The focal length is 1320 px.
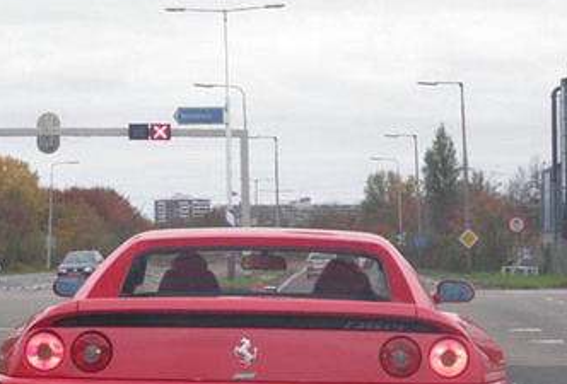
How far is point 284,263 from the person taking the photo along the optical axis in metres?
7.03

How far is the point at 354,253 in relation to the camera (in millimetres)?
6401

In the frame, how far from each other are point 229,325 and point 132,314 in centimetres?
40

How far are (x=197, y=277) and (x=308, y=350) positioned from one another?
1287 mm

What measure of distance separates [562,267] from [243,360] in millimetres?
54917

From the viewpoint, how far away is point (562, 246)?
5838 cm

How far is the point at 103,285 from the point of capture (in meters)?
5.89

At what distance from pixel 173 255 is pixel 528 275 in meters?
50.8

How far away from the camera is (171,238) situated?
6.38 metres

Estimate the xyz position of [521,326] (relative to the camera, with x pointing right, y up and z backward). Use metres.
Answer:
(4.17, -2.36, -23.11)

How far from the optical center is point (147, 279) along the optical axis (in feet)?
21.7

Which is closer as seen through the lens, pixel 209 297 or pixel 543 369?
pixel 209 297

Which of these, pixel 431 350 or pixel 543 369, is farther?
pixel 543 369

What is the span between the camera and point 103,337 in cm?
533

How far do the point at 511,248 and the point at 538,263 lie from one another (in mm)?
1570

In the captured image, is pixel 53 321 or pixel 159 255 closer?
pixel 53 321

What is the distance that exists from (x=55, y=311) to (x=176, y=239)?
1.09 metres

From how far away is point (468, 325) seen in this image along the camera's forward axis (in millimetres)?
5865

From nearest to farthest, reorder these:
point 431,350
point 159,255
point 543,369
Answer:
point 431,350 < point 159,255 < point 543,369

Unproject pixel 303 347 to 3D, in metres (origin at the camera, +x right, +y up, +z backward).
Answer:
(0.08, -0.62, -5.25)

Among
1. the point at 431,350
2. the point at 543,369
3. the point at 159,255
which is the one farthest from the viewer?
the point at 543,369

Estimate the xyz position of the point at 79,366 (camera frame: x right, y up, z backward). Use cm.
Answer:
(-82, -70, -528)

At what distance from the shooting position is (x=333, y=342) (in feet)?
17.3
